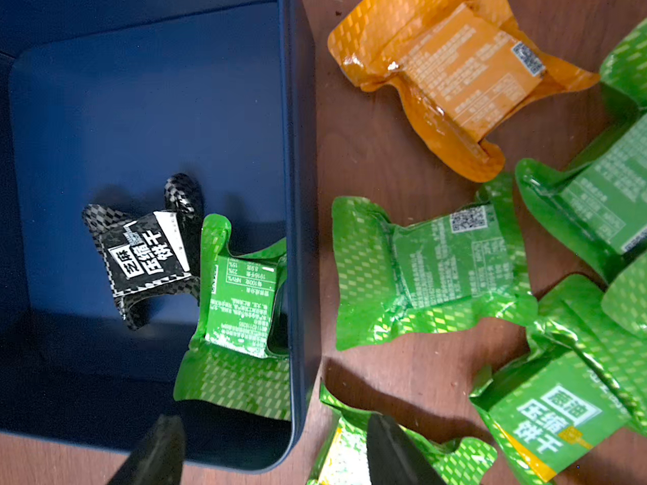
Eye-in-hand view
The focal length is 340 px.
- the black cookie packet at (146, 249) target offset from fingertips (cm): 7 to the left, 1 up, 9 forward
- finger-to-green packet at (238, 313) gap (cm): 7
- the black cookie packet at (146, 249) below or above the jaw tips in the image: above
